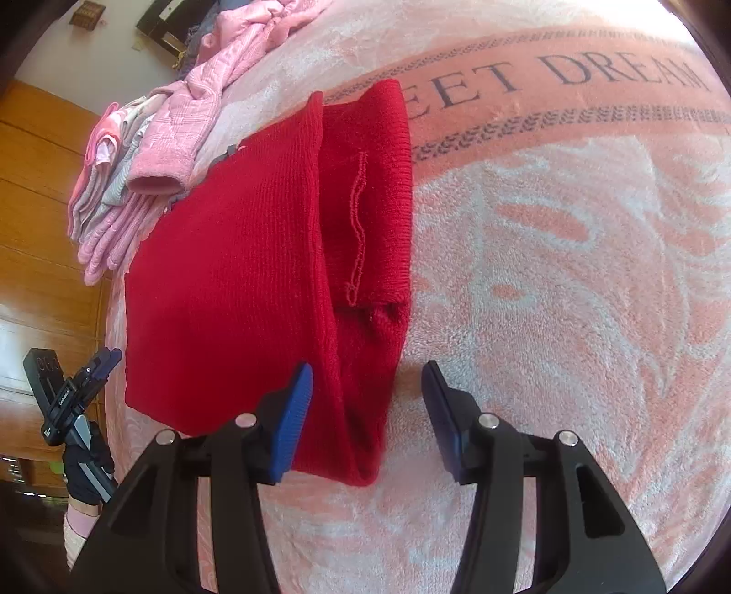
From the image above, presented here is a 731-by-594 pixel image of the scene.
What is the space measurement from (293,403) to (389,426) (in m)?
0.055

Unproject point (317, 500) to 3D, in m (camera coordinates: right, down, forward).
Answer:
(-0.029, 0.117, 0.132)

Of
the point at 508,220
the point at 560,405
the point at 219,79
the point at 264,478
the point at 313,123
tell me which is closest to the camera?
the point at 264,478

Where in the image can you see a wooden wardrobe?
[37,183]

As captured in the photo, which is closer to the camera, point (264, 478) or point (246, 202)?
point (264, 478)

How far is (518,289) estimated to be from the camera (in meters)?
0.109

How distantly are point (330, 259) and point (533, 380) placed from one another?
0.113m

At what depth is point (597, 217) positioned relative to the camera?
93mm

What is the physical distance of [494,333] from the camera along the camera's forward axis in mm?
111

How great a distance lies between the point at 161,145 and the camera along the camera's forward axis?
275 mm

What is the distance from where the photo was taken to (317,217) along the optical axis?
5.66 inches

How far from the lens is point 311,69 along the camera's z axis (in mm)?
237

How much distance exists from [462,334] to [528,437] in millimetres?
56

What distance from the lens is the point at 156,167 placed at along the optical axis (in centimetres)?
26.7

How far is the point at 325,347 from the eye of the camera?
0.436 ft

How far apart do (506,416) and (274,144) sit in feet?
0.761

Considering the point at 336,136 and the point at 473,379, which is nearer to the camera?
the point at 473,379

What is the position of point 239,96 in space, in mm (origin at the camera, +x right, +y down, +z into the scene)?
(-201, -320, 320)
